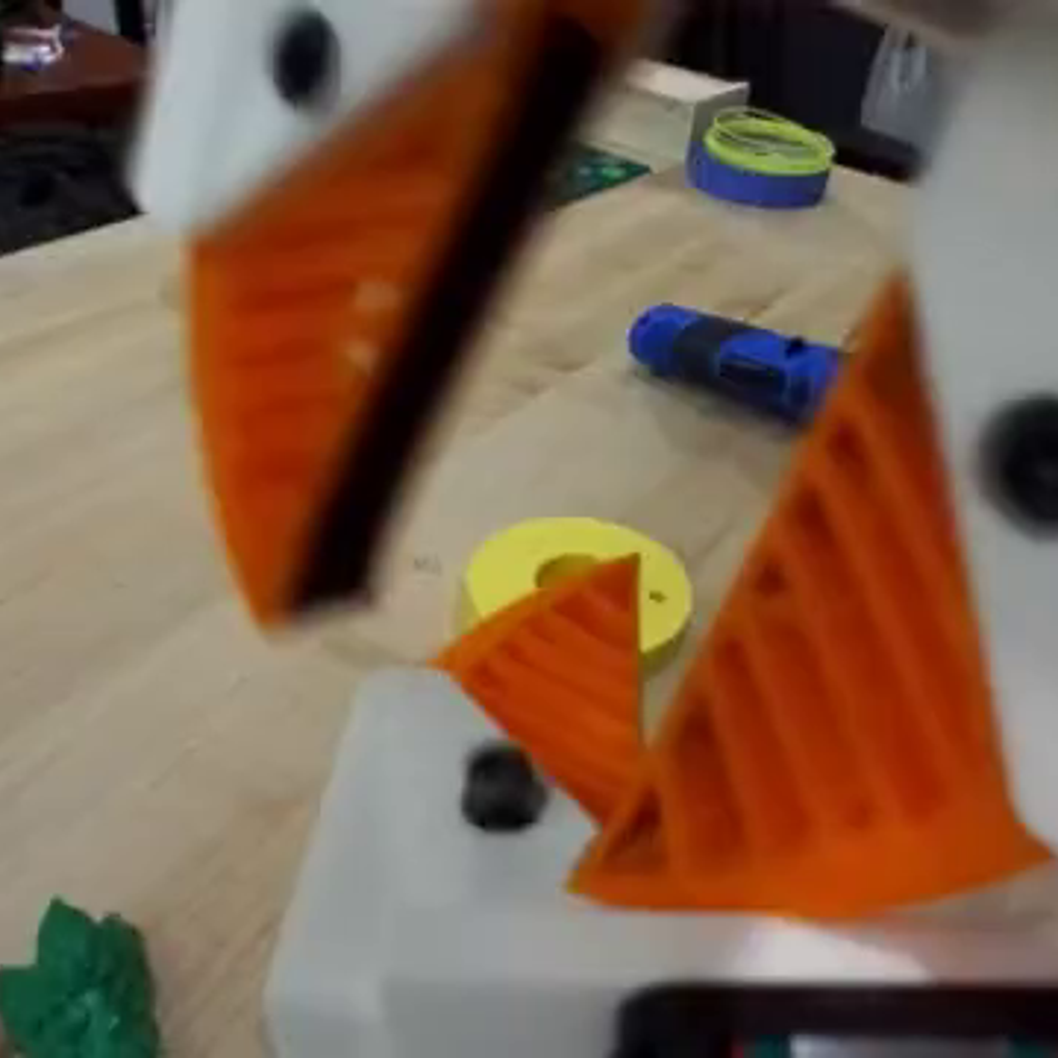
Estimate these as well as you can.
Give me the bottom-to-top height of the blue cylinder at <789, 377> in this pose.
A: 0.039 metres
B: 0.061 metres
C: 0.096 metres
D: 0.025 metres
A: 0.039 metres
